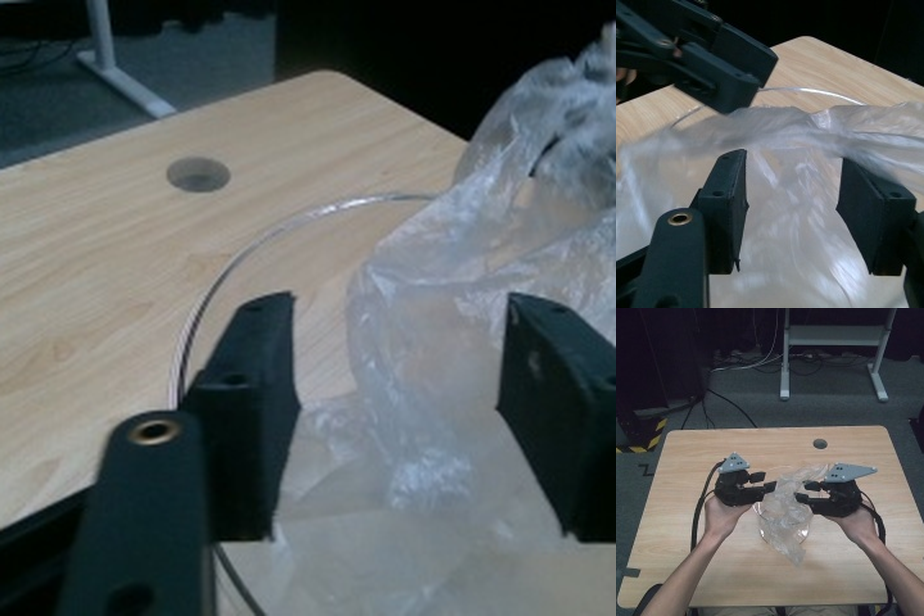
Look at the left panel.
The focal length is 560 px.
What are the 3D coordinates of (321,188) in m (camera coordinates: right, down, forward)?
(0.013, -0.099, 0.464)

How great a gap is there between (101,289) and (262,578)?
20.6 centimetres

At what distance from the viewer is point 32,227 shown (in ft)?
1.279

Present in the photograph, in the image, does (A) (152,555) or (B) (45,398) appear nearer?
(A) (152,555)

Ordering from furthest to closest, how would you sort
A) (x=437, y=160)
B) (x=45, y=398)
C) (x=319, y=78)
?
(x=319, y=78)
(x=437, y=160)
(x=45, y=398)

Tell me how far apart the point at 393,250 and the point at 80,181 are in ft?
1.176

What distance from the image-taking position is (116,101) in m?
1.774

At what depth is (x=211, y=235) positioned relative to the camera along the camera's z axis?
0.406 metres

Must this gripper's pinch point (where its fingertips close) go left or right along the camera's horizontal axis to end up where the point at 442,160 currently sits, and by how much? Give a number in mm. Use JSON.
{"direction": "right", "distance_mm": 112}

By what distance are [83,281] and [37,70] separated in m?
1.818

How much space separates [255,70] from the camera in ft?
6.803

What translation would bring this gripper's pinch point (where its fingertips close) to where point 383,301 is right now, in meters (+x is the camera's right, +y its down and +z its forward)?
(0.001, -0.009, 0.020)

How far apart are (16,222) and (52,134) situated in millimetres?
1384

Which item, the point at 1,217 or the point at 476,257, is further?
the point at 1,217

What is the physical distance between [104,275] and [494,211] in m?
0.283

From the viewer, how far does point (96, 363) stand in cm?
32.0

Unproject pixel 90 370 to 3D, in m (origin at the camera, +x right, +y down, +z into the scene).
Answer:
(-0.119, 0.035, 0.316)

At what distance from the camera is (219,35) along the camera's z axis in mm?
2259

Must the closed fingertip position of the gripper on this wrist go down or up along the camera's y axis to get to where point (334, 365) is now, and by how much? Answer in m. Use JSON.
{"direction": "down", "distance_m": 0.027}

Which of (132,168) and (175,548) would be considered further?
(132,168)

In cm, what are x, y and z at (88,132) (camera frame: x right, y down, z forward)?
(-62.4, -50.3, 163.4)

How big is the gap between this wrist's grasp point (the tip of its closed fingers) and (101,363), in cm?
24.7

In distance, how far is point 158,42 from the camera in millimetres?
2126

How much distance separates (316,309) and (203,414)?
294 millimetres

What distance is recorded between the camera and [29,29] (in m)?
1.965

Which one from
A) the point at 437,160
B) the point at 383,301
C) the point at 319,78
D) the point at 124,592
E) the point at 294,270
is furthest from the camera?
the point at 319,78

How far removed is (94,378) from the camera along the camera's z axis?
31.2 centimetres
